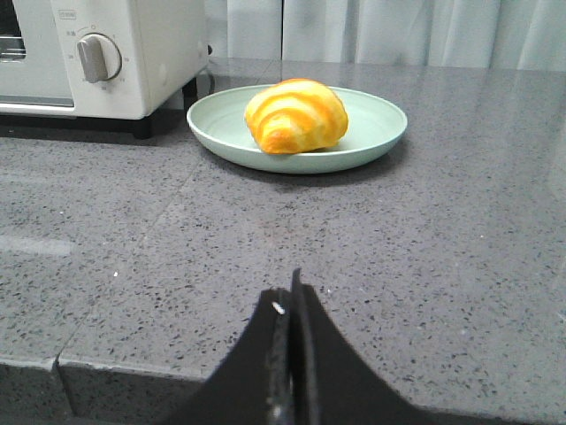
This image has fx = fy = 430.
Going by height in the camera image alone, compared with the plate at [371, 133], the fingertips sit lower.
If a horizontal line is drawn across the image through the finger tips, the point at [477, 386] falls below it.
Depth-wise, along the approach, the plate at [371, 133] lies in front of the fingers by 0.306 m.
